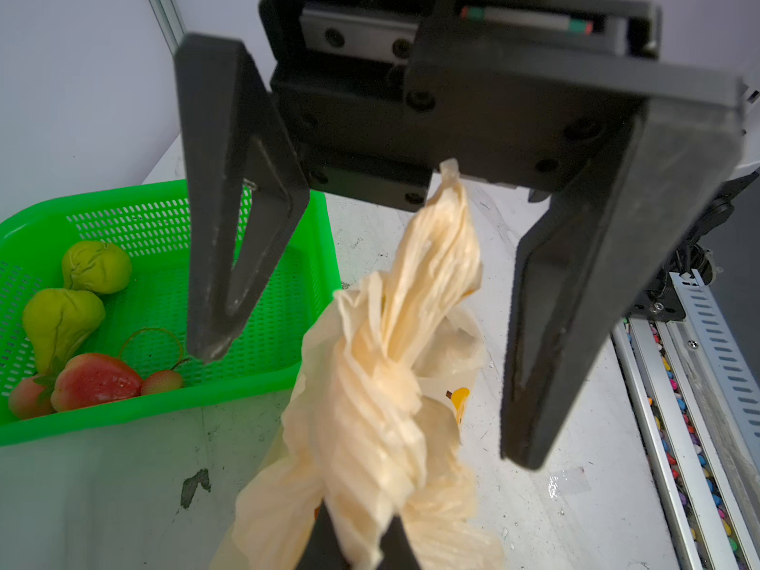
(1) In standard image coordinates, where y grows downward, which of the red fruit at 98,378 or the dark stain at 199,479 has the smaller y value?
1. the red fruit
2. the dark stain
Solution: 1
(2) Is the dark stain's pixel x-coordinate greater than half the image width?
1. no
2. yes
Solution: 1
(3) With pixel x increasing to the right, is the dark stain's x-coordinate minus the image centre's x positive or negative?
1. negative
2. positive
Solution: 1
